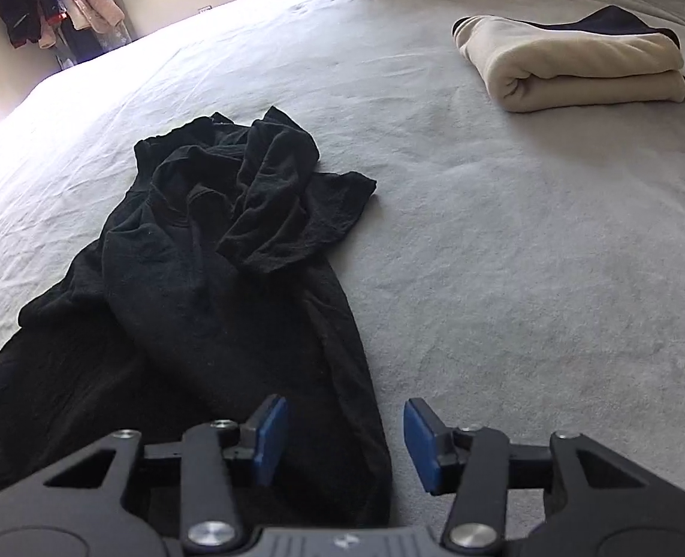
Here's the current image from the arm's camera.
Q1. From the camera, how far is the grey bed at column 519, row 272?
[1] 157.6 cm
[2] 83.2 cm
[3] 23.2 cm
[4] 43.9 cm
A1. [3]

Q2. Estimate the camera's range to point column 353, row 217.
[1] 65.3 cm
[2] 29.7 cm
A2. [2]

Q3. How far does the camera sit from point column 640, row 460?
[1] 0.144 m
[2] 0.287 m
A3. [1]

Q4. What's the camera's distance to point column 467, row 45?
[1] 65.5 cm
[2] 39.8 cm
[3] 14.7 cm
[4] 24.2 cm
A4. [2]

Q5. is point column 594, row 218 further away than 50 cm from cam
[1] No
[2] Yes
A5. [1]

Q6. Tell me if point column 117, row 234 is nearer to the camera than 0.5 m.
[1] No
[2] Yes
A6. [2]

